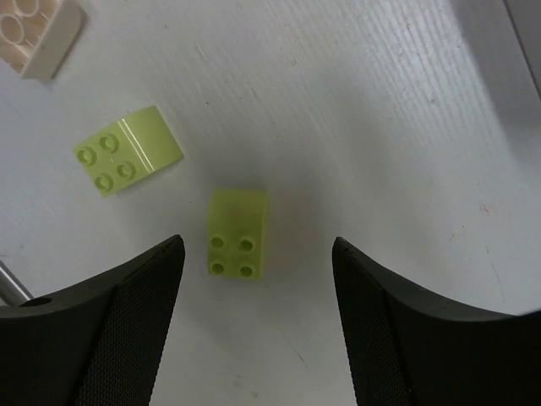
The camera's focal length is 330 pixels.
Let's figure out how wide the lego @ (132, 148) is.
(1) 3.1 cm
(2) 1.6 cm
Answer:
1
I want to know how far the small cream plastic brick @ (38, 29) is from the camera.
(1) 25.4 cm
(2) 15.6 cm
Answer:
2
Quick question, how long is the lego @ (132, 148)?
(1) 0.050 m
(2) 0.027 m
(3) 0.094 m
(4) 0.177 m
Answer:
1
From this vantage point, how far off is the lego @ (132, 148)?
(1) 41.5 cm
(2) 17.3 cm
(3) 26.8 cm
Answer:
2
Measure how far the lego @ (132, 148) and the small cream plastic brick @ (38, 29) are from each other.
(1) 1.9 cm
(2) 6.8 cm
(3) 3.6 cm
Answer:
2
